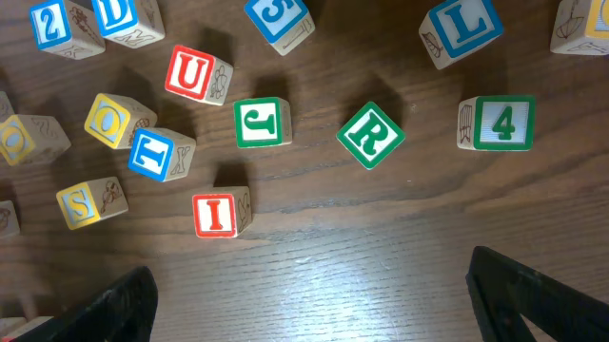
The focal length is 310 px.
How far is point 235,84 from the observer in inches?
8.82

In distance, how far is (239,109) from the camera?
7.65 inches

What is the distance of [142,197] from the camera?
0.25m

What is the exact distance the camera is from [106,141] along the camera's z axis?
0.21 m

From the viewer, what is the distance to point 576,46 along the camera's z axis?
170 mm

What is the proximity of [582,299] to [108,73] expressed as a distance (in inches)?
11.62

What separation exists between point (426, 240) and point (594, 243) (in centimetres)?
10.0

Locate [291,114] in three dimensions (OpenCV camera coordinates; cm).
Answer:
(-0.7, -3.9, 21.9)

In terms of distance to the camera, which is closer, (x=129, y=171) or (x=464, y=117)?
(x=464, y=117)

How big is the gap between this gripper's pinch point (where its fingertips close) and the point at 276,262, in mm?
145

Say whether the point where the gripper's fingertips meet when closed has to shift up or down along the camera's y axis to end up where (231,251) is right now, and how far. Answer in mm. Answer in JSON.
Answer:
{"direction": "down", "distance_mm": 28}

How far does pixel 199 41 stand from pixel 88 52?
90 mm

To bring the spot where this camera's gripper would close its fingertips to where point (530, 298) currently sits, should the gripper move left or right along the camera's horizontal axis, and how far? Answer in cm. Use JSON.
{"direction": "right", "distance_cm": 5.2}

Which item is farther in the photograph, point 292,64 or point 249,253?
point 249,253

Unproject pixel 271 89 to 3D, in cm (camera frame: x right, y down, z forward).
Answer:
(-2.1, -5.7, 22.0)

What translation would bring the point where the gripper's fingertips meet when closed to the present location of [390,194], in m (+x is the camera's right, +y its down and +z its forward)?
(0.062, -0.018, 0.118)

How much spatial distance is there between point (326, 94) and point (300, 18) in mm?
52

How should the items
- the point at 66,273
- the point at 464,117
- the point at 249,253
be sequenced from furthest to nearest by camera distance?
the point at 66,273
the point at 249,253
the point at 464,117

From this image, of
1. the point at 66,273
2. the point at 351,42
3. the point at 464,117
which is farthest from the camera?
the point at 66,273

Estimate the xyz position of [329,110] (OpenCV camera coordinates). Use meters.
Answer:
(0.020, -0.041, 0.214)

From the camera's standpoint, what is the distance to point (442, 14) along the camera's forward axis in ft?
0.55

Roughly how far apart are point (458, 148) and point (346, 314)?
0.14 meters

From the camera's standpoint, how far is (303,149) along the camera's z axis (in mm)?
220

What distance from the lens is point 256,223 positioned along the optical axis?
9.18 inches

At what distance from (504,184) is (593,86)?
75 mm

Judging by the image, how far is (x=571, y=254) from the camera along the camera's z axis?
196 mm

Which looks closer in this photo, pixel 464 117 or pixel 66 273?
pixel 464 117
